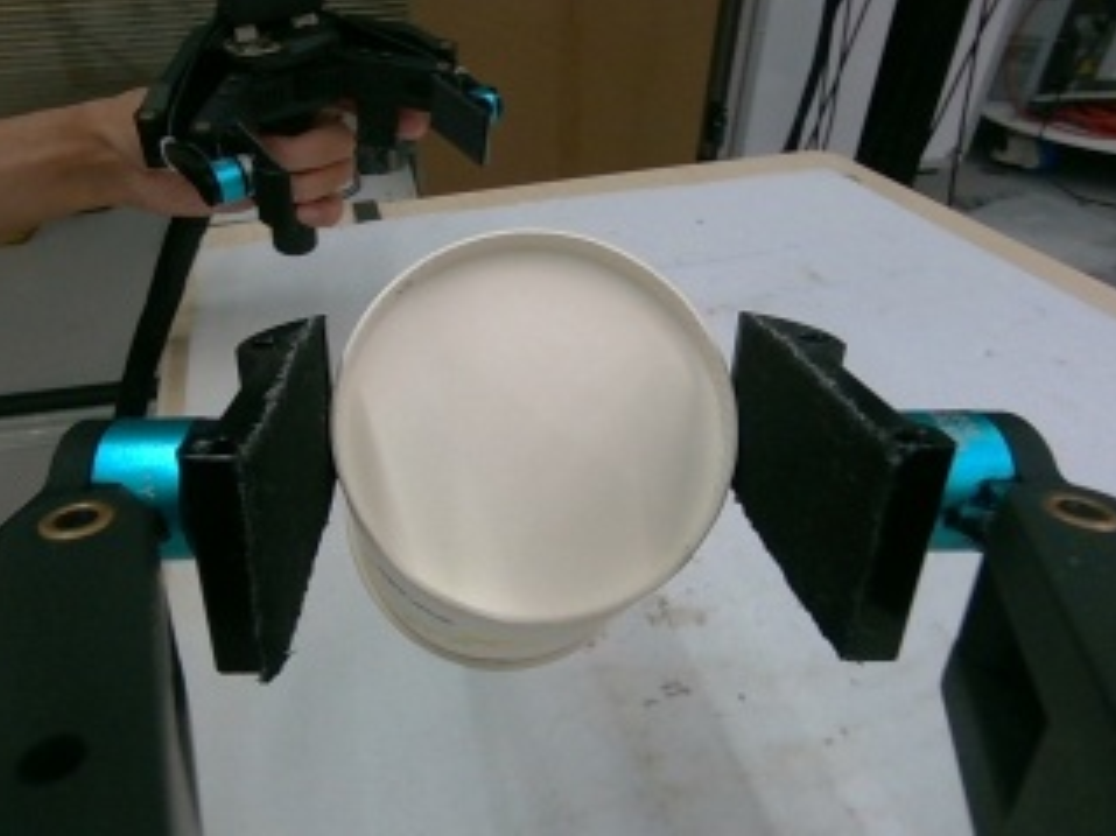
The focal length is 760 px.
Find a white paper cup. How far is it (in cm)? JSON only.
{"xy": [537, 397], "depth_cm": 10.2}
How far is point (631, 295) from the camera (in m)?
0.11
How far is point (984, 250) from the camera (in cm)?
49.6
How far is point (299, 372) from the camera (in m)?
0.09
